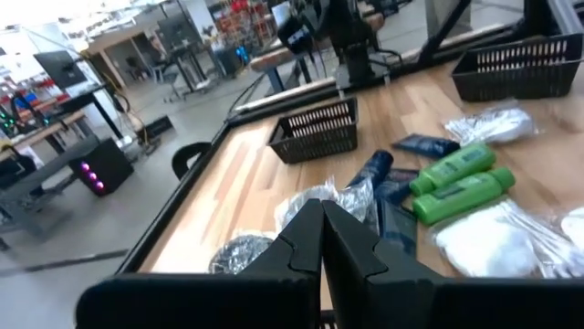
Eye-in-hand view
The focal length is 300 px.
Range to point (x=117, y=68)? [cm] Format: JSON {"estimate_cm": 457.6}
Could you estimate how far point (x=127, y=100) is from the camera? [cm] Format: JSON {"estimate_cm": 441.3}
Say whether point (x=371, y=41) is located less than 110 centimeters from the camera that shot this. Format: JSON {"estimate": true}
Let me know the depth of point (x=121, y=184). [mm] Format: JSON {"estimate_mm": 3455}
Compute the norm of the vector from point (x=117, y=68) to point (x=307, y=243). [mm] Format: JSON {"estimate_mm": 5511}
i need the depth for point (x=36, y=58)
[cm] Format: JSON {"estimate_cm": 331.1}
